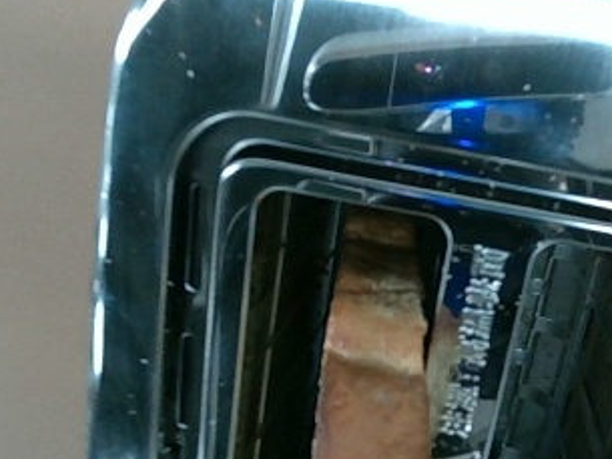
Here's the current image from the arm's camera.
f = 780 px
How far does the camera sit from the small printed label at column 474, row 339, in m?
Roughly 0.14 metres from the viewpoint.
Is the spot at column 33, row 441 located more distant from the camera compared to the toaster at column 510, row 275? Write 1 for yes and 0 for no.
1
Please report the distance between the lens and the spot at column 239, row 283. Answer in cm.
Roughly 15 centimetres.
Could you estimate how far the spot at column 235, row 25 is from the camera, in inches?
It's roughly 5 inches from the lens.
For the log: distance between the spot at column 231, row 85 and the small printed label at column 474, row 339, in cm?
My estimate is 6 centimetres.
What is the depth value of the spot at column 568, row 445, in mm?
205 millimetres, roughly.
